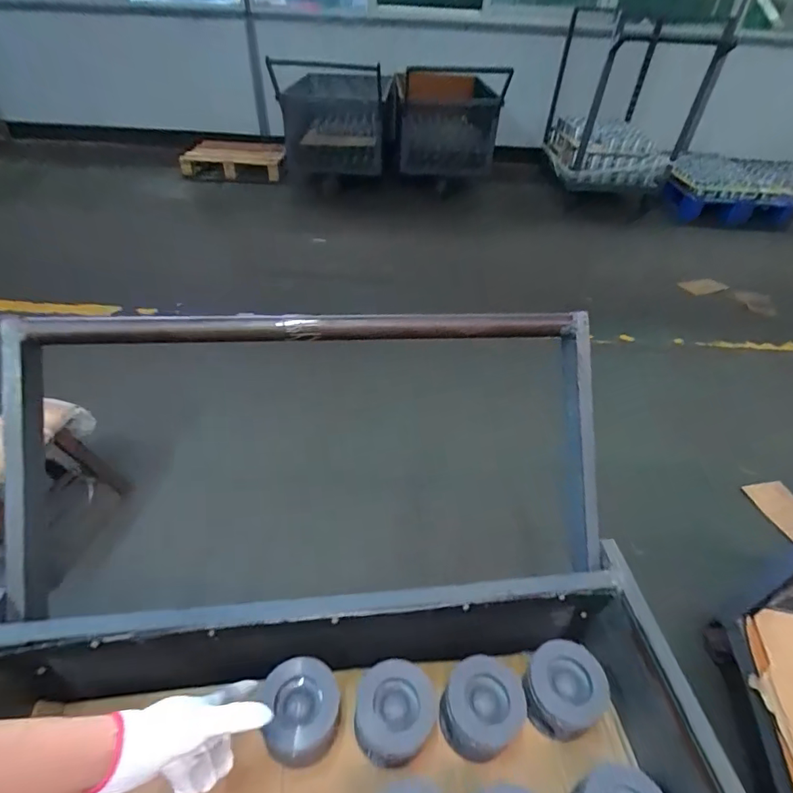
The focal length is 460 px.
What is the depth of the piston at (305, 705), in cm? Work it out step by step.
Opposite edges: (298, 657), (298, 768)
True span ≈ 12.9 cm
Span in the image = 768 - 657 = 111 px
Distance from the camera = focal length × true span / span in the image = 460 × 12.9 / 111 = 53.5 cm
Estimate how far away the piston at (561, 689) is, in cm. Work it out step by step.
Opposite edges: (567, 640), (567, 740)
True span ≈ 12.5 cm
Span in the image = 740 - 640 = 100 px
Distance from the camera = focal length × true span / span in the image = 460 × 12.5 / 100 = 57.5 cm
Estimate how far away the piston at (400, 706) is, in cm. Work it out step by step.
Opposite edges: (394, 659), (394, 768)
True span ≈ 12.7 cm
Span in the image = 768 - 659 = 109 px
Distance from the camera = focal length × true span / span in the image = 460 × 12.7 / 109 = 53.6 cm
